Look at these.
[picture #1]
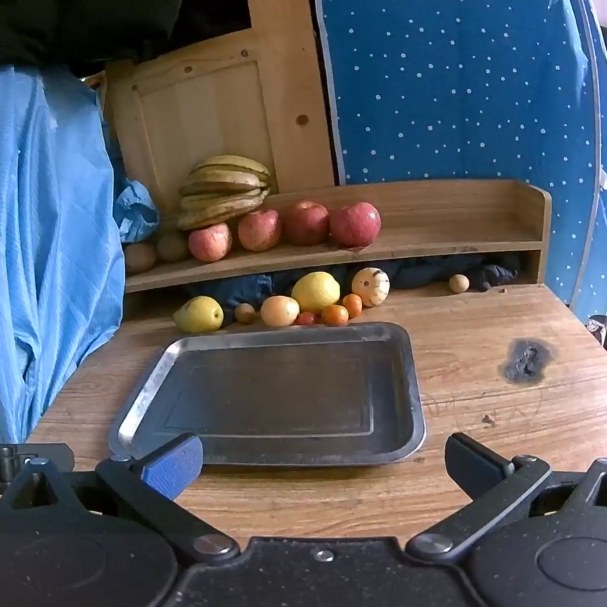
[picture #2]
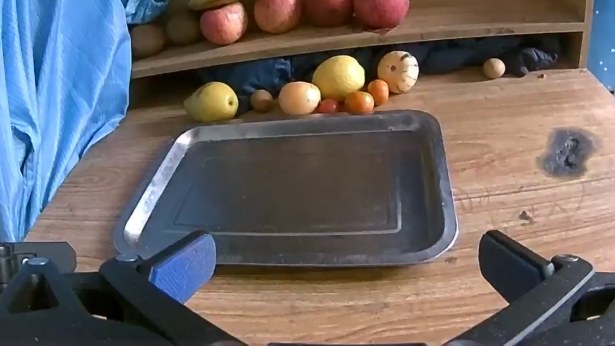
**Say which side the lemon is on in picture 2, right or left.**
Left.

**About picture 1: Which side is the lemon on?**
Left.

